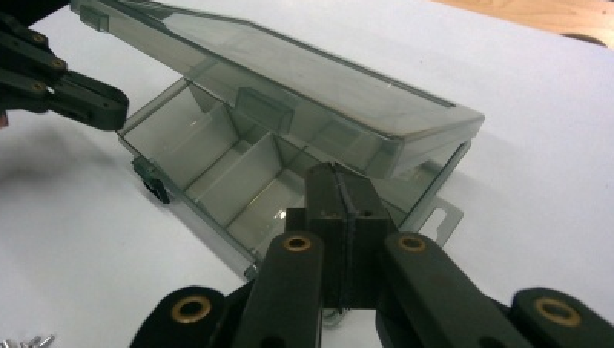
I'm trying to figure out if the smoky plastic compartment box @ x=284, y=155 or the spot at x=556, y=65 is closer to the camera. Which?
smoky plastic compartment box @ x=284, y=155
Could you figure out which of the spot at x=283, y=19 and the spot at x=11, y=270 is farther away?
spot at x=283, y=19
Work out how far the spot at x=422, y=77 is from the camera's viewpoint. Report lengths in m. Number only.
0.274
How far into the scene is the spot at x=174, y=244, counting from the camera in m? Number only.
0.221
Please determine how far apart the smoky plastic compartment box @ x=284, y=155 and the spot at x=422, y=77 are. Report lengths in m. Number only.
0.137
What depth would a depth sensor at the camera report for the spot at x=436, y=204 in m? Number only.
0.172
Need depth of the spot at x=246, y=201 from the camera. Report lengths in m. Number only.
0.222
